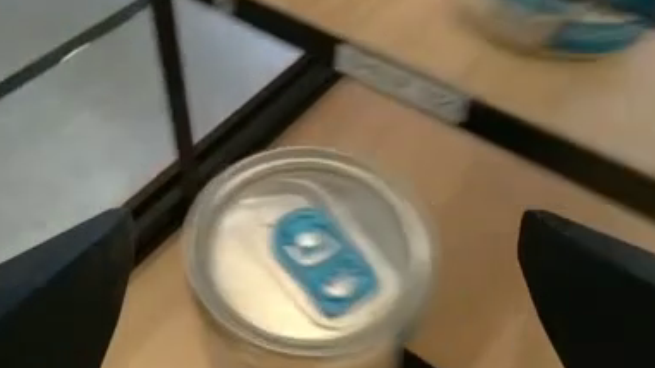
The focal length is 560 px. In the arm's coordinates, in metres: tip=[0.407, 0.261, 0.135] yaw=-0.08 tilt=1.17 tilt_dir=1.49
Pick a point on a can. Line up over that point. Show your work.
Can: at (310, 255)
Spot straight below the gripper: (320, 257)
Gap right in the picture ≈ -0.002 m
Gap up in the picture ≈ 0.001 m
Picture right, in the arm's axes = (cos(yaw), sin(yaw)) = (cos(-0.08), sin(-0.08)) = (0.997, -0.080)
Picture up, in the arm's axes = (-sin(yaw), cos(yaw)) = (0.080, 0.997)
Move = gap right * picture right + gap up * picture up = -0.002 * (0.997, -0.080) + 0.001 * (0.080, 0.997) = (-0.002, 0.001) m
New position = tip + move = (0.407, 0.261) + (-0.002, 0.001) = (0.405, 0.262) m
Distance to move = sqrt((-0.002)^2 + 0.001^2) = 0.002 m
Already lined up (within 0.02 m)? 0.002 < 0.02, so yes
